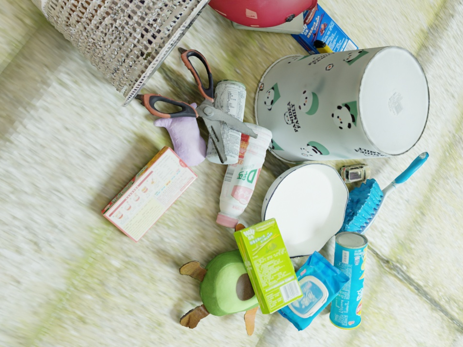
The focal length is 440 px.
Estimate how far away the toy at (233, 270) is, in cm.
83.9
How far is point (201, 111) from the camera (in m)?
0.758
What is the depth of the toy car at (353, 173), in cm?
102.2
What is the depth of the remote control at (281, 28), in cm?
85.8
